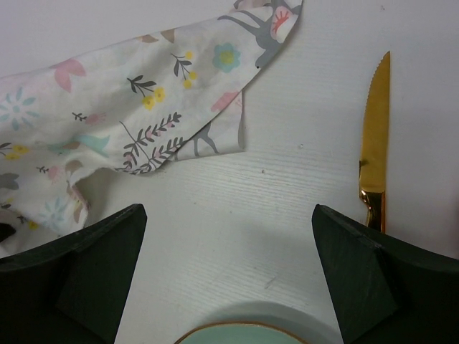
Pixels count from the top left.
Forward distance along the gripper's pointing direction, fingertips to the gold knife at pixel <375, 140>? 8.0 centimeters
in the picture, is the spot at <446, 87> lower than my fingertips no
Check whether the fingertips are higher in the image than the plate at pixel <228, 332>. yes
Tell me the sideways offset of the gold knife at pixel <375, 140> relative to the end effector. 11.5 centimeters right
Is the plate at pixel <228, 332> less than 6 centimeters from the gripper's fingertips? no
